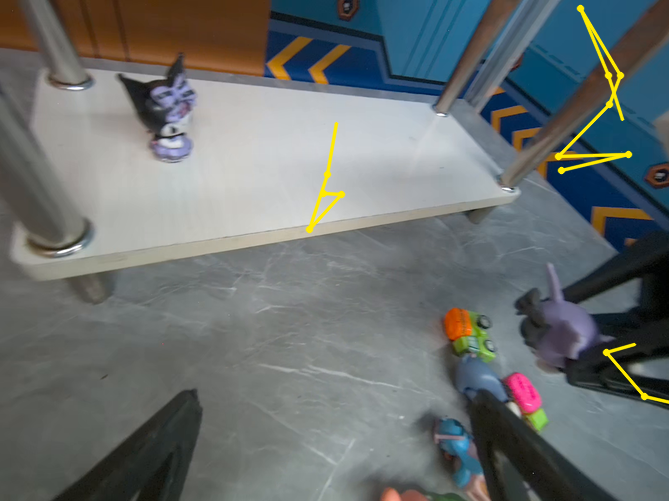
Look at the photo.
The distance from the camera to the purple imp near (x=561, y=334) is 14.5 cm.
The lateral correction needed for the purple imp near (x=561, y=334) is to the right.
